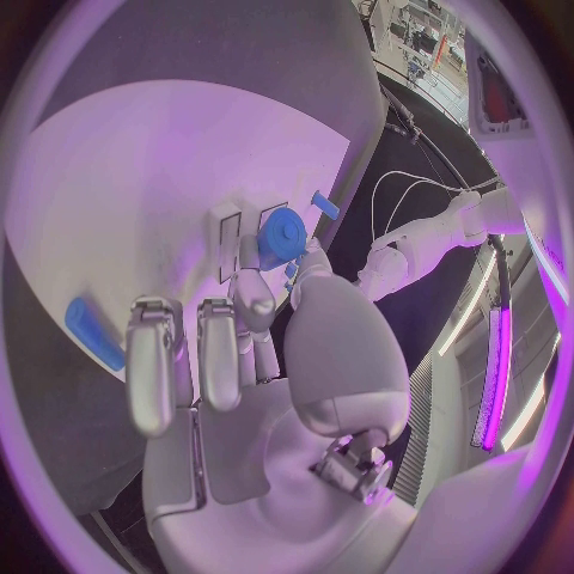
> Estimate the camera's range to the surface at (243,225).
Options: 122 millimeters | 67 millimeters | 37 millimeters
122 millimeters
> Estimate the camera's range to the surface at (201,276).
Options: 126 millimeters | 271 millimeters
126 millimeters
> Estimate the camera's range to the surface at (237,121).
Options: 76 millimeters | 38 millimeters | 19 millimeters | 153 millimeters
76 millimeters
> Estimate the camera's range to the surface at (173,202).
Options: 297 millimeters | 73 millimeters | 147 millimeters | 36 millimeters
73 millimeters
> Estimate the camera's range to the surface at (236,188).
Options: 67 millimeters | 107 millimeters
107 millimeters
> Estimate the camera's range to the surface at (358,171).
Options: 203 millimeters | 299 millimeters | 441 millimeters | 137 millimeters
441 millimeters
